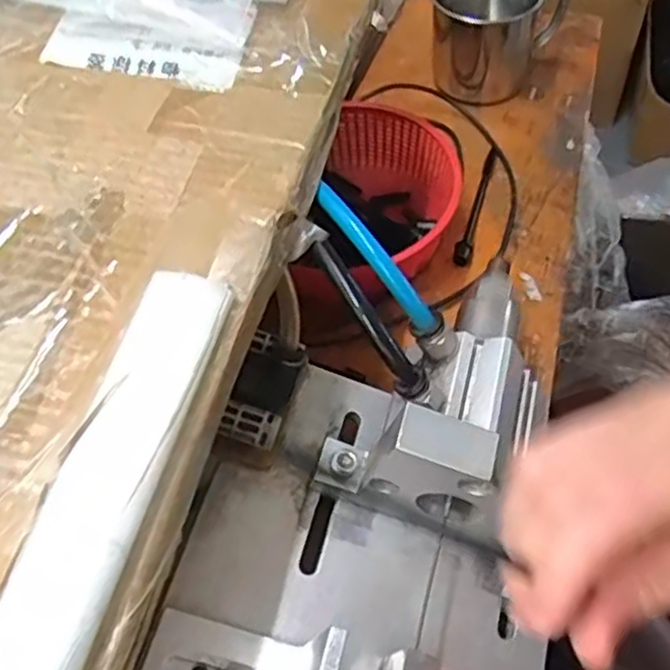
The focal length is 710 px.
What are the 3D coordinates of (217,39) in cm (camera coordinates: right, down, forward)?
(-4.9, -12.5, 31.6)

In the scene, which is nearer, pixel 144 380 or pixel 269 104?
pixel 144 380

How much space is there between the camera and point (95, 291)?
25.3 cm

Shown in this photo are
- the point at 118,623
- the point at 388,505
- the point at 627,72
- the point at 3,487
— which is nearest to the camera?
the point at 118,623

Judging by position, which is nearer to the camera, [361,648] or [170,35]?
[361,648]

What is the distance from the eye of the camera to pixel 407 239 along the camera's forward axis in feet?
1.365

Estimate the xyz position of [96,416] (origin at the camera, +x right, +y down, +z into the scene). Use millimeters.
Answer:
(-69, 24, 215)

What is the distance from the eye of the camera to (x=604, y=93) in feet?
4.626

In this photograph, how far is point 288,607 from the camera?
281 millimetres

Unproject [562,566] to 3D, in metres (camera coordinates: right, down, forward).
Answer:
(0.056, 0.057, 0.171)

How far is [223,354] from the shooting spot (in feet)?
0.779

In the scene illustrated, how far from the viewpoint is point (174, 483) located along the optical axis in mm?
216

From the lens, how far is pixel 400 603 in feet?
0.953

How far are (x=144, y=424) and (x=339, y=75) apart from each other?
0.585ft

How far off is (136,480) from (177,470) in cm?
1.5

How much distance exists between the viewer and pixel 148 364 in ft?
0.738

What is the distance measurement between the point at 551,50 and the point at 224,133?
32.5cm

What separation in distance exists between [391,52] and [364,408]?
322mm

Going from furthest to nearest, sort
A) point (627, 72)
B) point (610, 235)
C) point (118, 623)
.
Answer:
point (627, 72) > point (610, 235) > point (118, 623)

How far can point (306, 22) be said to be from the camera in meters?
0.322

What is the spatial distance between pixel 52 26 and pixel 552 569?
0.984 feet

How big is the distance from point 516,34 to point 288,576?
15.44 inches
